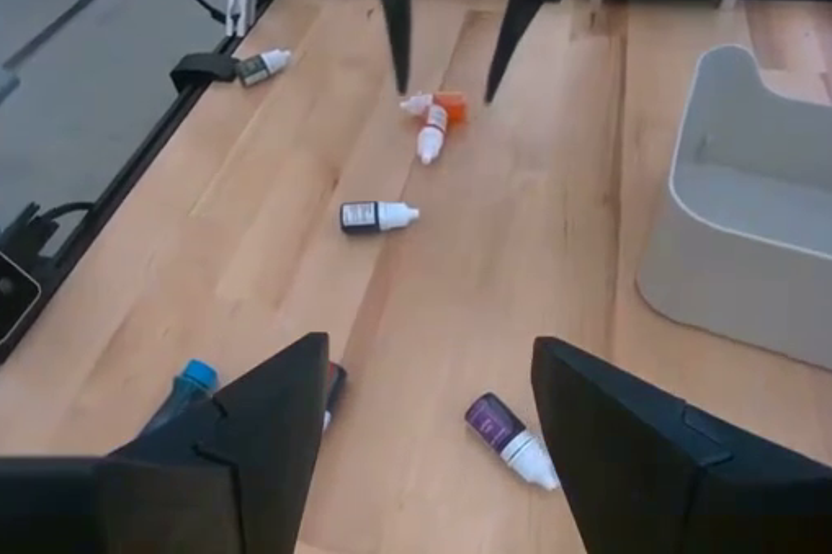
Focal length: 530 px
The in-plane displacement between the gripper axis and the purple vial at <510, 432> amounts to 43mm to the right and 100mm down.
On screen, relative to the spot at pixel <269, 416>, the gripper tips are higher.
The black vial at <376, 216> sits 223mm from the gripper's fingertips.
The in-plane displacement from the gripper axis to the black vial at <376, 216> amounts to 20mm to the left and 32mm down.
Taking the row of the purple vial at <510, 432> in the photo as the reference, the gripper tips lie above it.
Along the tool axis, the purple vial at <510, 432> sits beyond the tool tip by 101mm.
